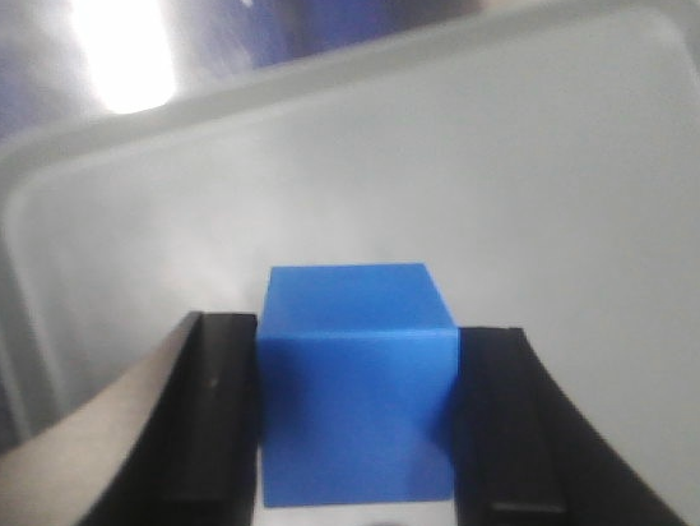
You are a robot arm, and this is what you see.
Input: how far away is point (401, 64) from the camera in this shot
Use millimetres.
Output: 273 mm
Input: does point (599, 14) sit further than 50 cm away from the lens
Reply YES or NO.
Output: NO
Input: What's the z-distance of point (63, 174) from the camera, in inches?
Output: 9.5 in
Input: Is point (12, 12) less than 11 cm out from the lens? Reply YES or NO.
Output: NO
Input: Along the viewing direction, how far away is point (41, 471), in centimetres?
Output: 7.0 cm
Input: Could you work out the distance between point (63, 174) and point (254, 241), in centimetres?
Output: 7.7 cm
